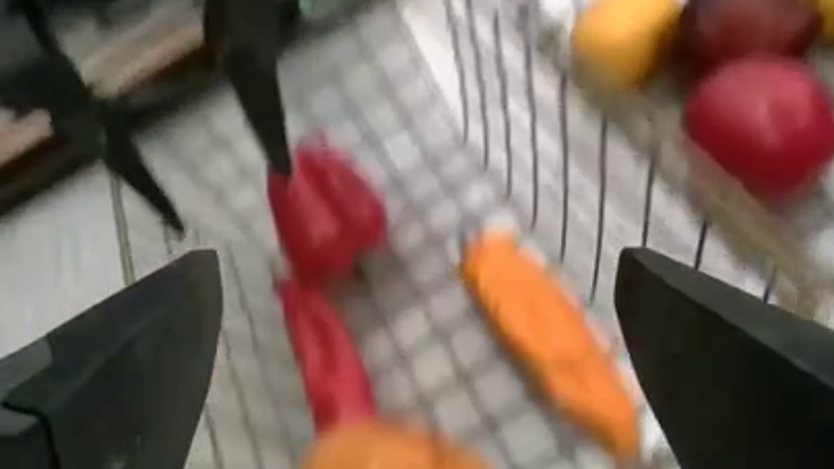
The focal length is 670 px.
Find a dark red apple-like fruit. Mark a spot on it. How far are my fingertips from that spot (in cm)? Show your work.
Where the fingertips would meet: pixel (418, 282), depth ≈ 10.9 cm
Dark red apple-like fruit: pixel (758, 112), depth ≈ 31.3 cm
Ahead = object depth - fingertip depth = 31.3 - 10.9 = 20.4 cm
Right of the fingertips ≈ 18.1 cm
Down from the fingertips ≈ -4.5 cm
Straight-line distance = √(ahead² + right² + down²) = √(20.4² + 18.1² + (-4.5)²) = 27.6 cm
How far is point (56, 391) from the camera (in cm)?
6.2
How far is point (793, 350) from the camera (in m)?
0.070
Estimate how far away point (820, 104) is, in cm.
31.1
